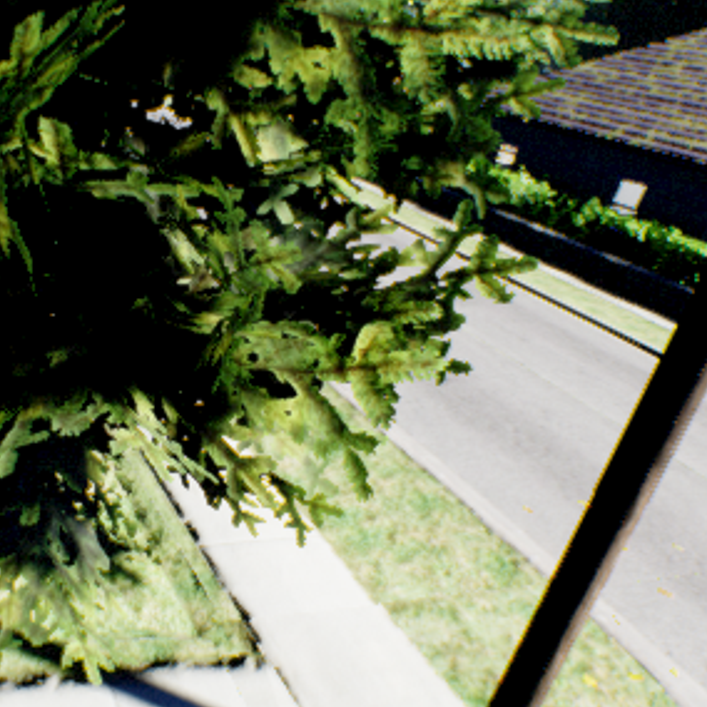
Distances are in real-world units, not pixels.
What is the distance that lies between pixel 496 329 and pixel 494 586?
8.79 m

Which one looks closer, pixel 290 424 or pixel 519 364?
pixel 290 424

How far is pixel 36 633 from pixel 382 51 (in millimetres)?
3180

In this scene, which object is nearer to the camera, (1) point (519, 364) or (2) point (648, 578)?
(2) point (648, 578)

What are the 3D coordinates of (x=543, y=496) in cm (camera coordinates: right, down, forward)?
(196, 157, 942)

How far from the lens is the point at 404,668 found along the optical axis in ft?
18.9

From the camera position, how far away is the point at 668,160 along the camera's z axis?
24.0 meters

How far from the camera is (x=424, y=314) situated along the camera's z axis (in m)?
3.61

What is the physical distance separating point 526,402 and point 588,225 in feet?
45.3

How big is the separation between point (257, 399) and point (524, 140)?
26435 mm

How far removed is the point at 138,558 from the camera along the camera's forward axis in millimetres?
5925

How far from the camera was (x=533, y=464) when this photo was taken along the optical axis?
33.4 ft

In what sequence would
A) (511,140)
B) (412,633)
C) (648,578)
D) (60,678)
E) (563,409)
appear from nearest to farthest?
(60,678) < (412,633) < (648,578) < (563,409) < (511,140)

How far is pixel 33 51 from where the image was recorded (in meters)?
2.04

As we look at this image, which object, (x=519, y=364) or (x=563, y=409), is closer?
(x=563, y=409)

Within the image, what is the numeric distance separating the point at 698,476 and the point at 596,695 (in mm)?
5886

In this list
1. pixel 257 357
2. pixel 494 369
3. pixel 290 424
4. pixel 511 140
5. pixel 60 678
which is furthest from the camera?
pixel 511 140

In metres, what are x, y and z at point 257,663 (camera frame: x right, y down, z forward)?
(-0.67, 2.05, 5.26)

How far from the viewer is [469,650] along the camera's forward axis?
6202mm

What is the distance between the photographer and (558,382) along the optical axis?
13.6 m

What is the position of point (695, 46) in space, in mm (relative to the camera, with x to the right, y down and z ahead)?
(10342, -9743, 28213)

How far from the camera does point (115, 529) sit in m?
6.04

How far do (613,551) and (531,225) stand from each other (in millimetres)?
20922
